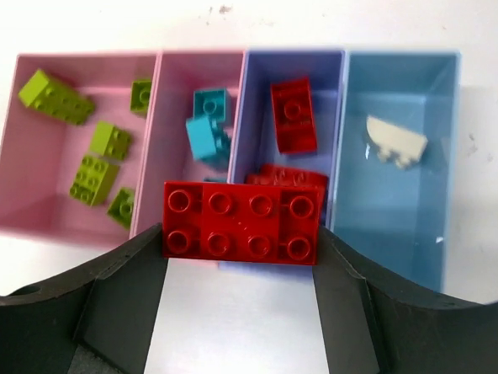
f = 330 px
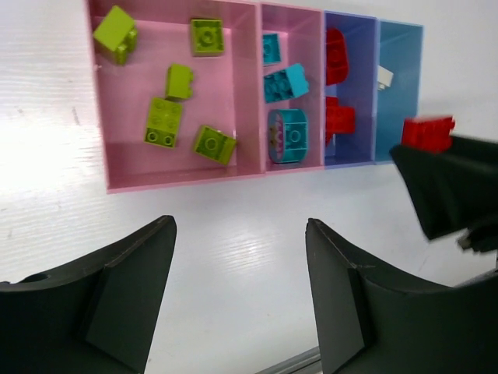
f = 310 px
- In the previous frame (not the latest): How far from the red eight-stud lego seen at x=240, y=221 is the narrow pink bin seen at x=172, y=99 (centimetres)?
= 20
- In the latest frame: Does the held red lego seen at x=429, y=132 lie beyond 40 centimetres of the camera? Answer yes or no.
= no
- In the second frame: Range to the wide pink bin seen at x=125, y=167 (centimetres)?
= 33
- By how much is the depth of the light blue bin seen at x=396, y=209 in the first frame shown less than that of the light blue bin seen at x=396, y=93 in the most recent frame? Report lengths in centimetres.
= 13
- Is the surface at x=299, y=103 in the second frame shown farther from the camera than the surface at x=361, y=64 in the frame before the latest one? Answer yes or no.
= yes
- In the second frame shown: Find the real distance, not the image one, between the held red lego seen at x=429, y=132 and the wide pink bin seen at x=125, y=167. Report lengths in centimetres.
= 29
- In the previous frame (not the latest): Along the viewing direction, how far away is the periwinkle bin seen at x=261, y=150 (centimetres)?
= 31
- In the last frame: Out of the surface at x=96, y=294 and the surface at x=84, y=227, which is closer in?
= surface at x=96, y=294
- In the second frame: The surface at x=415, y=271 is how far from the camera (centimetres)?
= 55
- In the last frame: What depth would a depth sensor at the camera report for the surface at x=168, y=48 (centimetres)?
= 32
